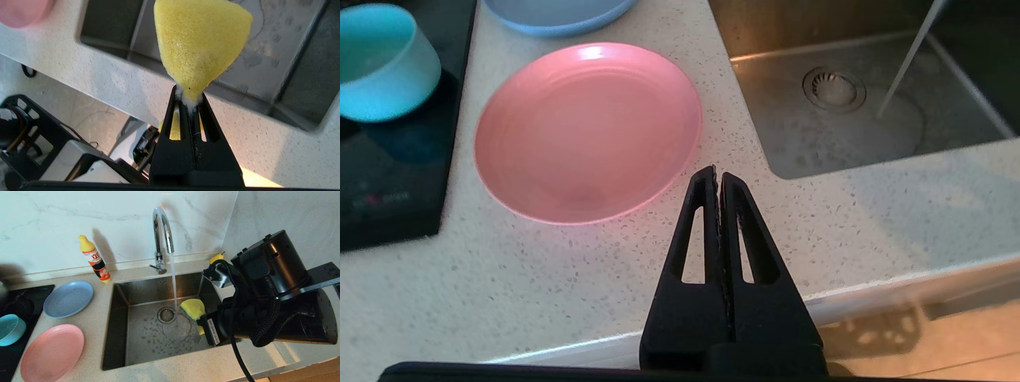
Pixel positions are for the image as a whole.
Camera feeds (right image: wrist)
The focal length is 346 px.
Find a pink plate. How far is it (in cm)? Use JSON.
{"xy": [587, 130], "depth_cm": 34.6}
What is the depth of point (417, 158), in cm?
33.1
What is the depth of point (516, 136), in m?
0.338
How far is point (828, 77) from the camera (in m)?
0.639
